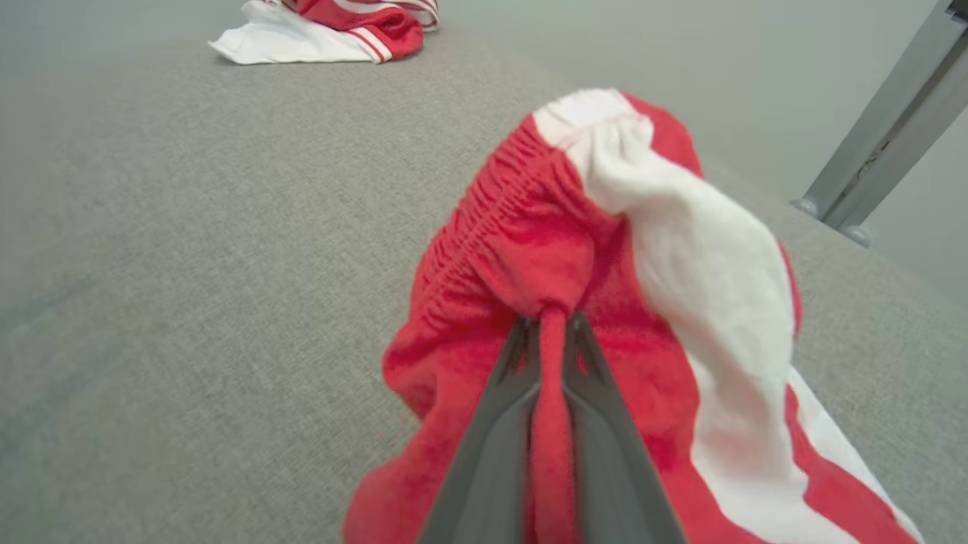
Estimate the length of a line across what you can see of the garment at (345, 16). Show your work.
Real size: about 17.0 cm
Edges: (247, 16), (438, 16)
Apparent size = 438 - 247 = 191 px
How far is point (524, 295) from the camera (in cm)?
9.3
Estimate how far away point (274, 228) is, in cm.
21.5
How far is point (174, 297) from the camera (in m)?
0.19
